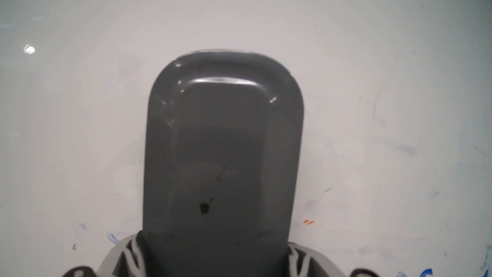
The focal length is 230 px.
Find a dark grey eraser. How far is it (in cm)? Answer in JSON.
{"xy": [221, 171], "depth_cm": 8.6}
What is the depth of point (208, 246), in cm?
9.3
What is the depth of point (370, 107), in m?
0.091
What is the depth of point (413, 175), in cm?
9.3
